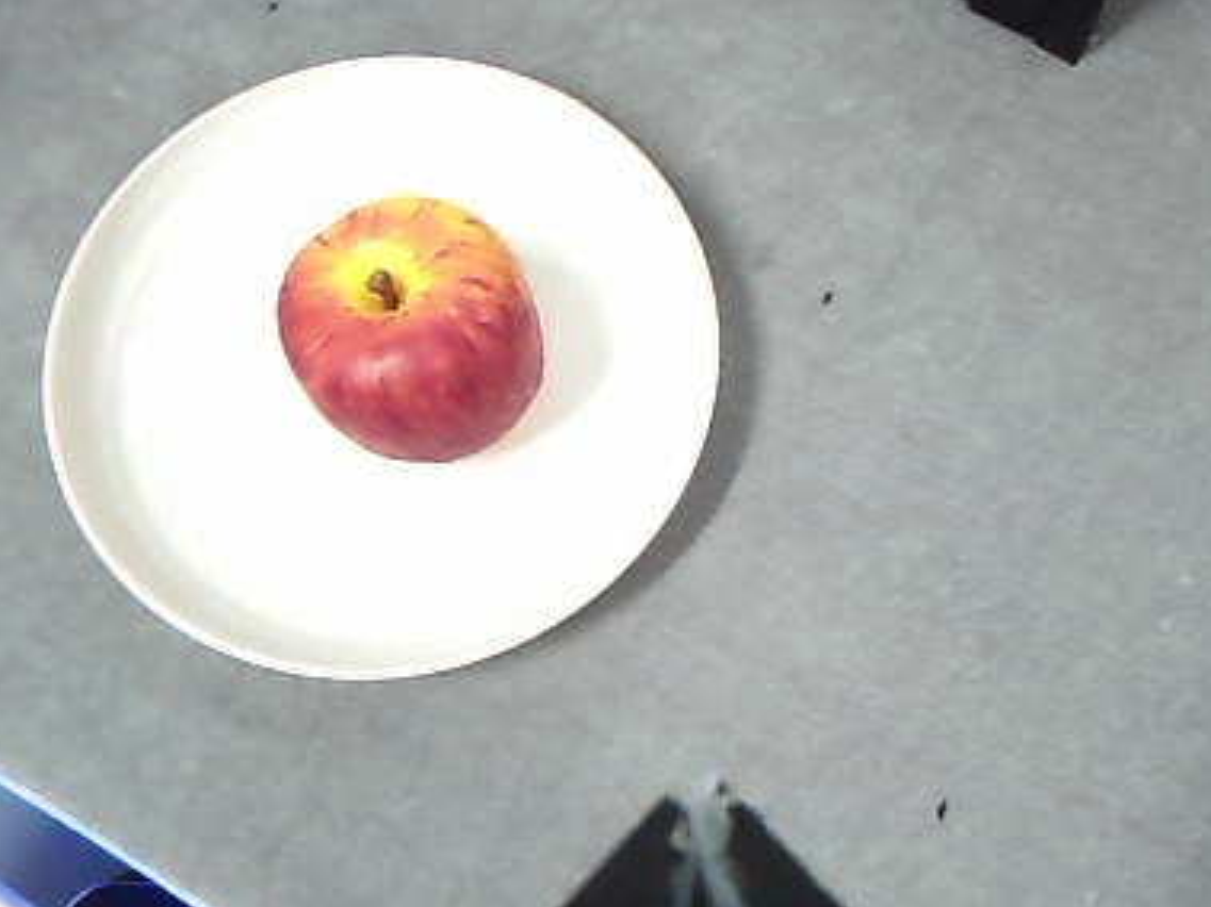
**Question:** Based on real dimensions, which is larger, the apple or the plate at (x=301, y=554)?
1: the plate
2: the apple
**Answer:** 1

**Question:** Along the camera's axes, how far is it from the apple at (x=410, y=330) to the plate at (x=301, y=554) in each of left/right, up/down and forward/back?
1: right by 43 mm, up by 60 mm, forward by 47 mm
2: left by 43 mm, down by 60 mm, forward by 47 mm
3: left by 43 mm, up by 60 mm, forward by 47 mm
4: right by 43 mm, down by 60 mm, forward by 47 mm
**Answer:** 2

